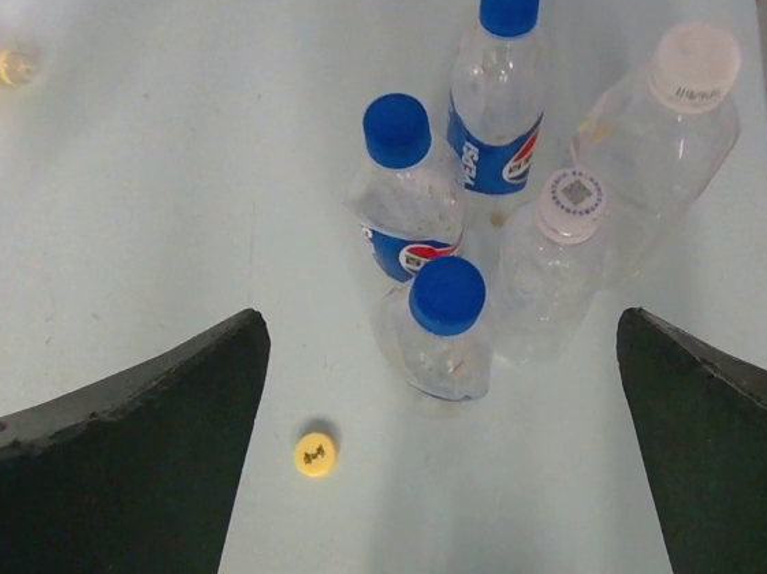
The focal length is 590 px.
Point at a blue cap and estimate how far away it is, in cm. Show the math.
Position in the image: (447, 294)
Endpoints: (429, 332), (465, 260)
Apparent span = √((465 − 429)² + (332 − 260)²) = 80 px
True span ≈ 3.1 cm
Distance = focal length × true span ÷ apparent span = 590 × 3.1 ÷ 80 = 22.9 cm
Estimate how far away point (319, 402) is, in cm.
43.9
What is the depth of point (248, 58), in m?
0.559
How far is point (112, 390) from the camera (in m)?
0.094
